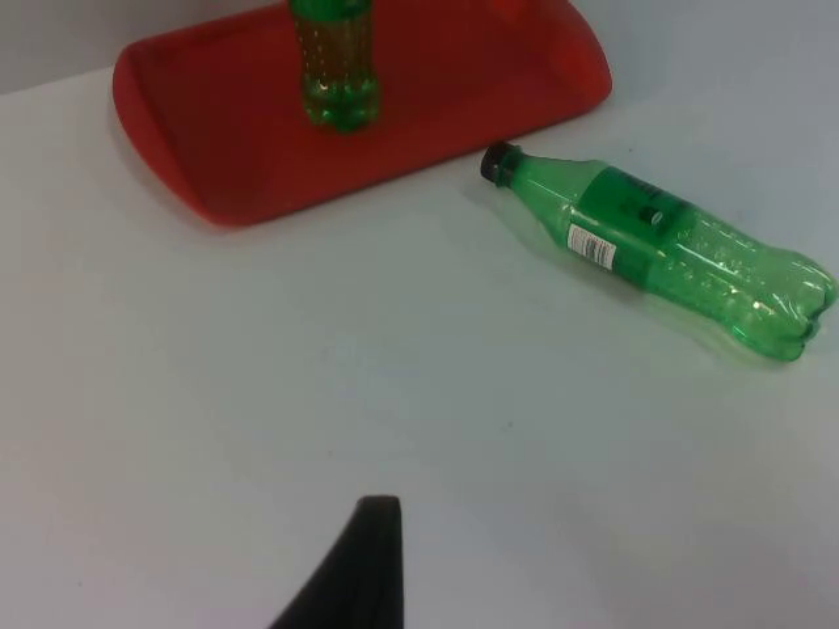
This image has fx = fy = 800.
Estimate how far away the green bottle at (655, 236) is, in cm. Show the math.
Actual size ≈ 5.9 cm
Endpoints: (633, 282), (675, 197)
Size in pixels = √((675 - 633)² + (282 - 197)²) = 95 px
Distance = focal length × actual size / size in pixels = 800 × 5.9 / 95 = 49.7 cm
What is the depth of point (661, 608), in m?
0.398
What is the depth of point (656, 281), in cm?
50.6
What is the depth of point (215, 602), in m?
0.401
